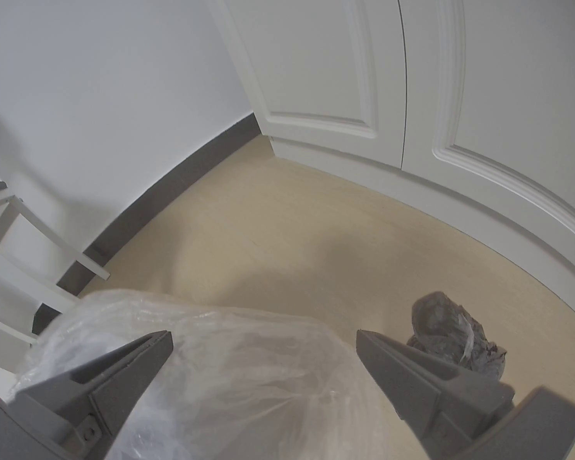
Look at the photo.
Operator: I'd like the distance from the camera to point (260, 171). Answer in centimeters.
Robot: 60.4
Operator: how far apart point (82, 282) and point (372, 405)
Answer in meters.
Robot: 0.853
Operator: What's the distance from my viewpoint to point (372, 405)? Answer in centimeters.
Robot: 19.8
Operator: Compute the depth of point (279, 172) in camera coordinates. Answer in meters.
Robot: 0.573
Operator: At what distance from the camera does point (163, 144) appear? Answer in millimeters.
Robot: 543
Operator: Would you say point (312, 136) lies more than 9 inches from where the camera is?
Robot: yes
